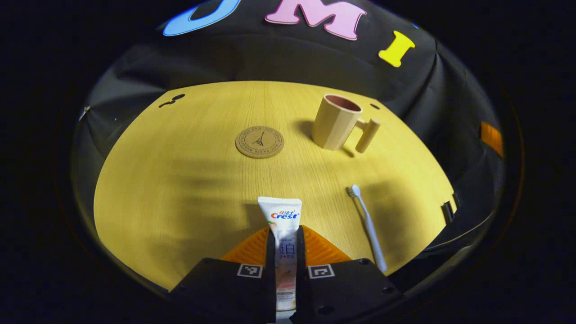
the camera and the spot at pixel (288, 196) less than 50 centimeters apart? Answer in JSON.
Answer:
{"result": true}
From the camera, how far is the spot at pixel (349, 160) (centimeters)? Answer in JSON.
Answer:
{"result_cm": 27.3}
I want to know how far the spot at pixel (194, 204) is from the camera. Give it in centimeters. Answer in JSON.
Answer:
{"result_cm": 16.4}
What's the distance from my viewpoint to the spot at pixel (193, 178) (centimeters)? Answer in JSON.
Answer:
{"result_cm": 18.9}
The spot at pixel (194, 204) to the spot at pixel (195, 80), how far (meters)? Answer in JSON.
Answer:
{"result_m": 0.574}
